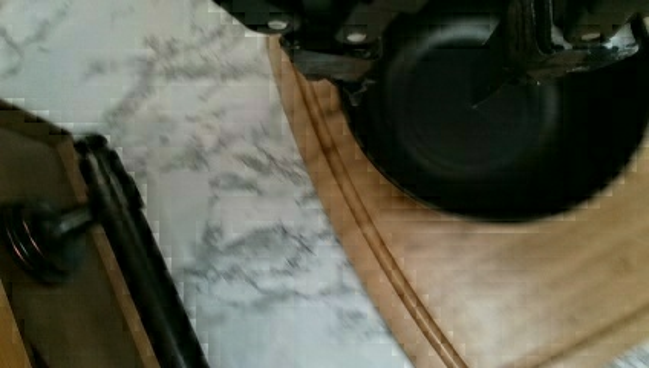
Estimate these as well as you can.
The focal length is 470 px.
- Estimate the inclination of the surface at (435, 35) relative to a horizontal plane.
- 26 degrees
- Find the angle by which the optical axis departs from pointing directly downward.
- 12 degrees
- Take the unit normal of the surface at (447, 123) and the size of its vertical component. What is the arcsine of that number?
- 87 degrees
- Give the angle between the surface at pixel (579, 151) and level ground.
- 62 degrees
